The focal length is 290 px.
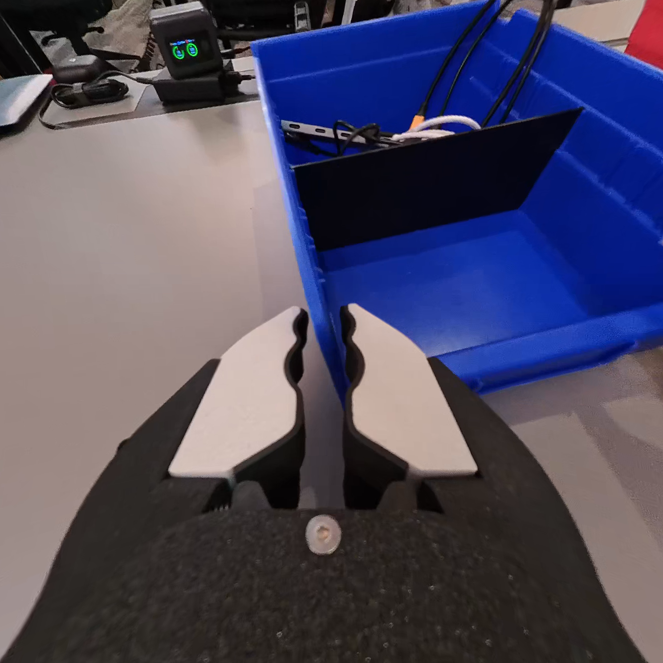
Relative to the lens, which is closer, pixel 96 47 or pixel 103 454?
pixel 103 454

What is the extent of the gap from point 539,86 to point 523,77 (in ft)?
0.044

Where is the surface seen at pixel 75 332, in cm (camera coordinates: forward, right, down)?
(22.6, -20.1, 0.1)

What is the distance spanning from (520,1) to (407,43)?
3.781m

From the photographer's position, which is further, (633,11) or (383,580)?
(633,11)

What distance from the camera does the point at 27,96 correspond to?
1.474 feet

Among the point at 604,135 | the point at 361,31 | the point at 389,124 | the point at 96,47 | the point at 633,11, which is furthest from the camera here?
the point at 96,47

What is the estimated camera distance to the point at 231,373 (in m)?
0.088

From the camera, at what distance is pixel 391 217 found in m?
0.231

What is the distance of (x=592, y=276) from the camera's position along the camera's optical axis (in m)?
0.208

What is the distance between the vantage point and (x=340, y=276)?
23.5 cm

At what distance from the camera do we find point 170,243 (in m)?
0.272

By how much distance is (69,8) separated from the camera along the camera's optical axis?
1.810 m

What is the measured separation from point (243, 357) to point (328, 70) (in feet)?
0.942

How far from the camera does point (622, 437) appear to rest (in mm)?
162

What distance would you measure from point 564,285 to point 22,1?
2.869 m

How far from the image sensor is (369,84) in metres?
0.269

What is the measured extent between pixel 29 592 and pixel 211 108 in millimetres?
523

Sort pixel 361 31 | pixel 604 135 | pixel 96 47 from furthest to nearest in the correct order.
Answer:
pixel 96 47
pixel 361 31
pixel 604 135

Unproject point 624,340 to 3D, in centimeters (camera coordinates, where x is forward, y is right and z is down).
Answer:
(13.7, 13.5, 0.4)

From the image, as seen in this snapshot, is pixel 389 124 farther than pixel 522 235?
Yes

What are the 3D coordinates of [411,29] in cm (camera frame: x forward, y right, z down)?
(24.6, 6.6, -25.3)

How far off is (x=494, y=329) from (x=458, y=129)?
0.731 feet
